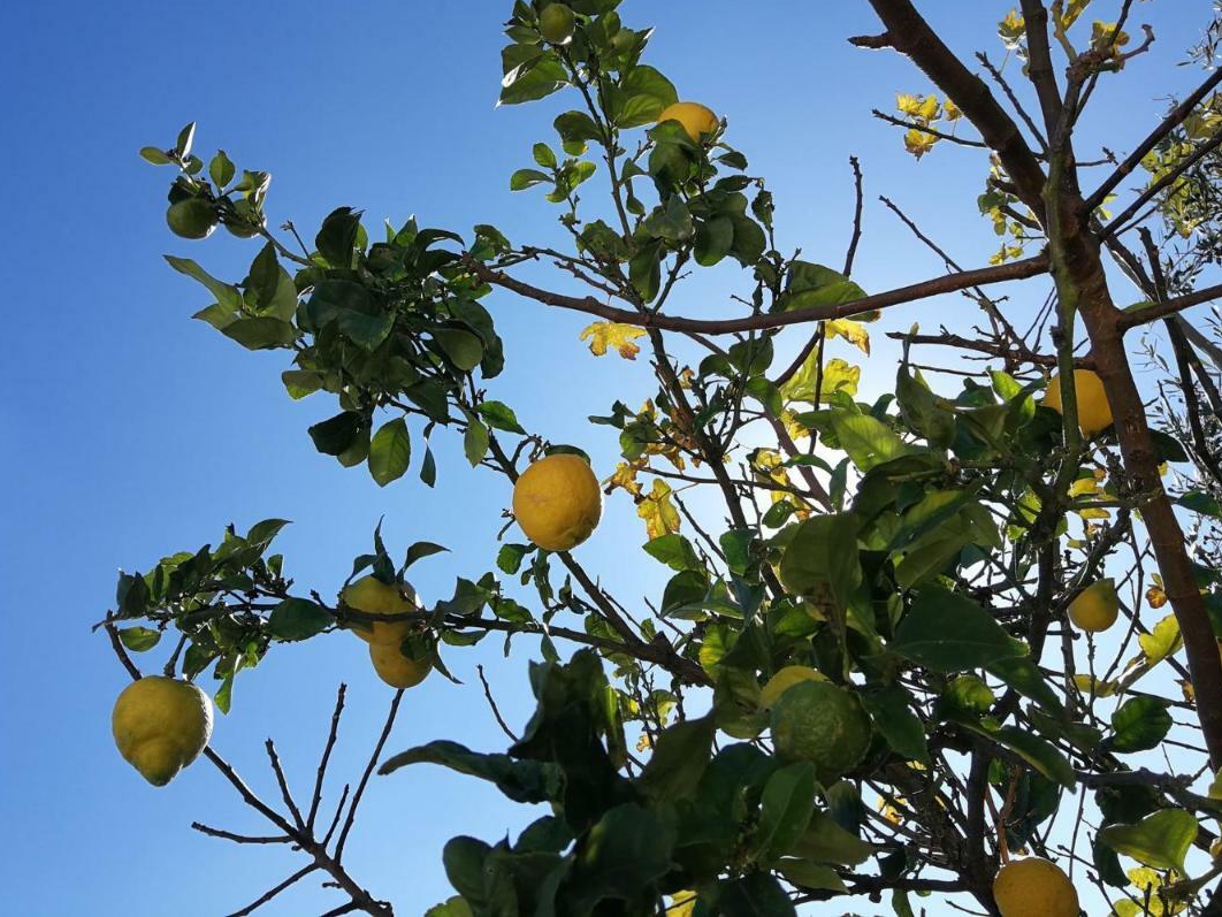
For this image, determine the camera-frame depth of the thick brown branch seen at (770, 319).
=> Roughly 119.2 cm.
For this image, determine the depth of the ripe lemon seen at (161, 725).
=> Roughly 132.8 cm.
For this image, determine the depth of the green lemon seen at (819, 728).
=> Roughly 90.9 cm.
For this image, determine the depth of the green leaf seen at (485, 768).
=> Roughly 86.9 cm.
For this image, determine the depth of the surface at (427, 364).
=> Roughly 152.6 cm.
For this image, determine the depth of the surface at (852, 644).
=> Roughly 100.9 cm.
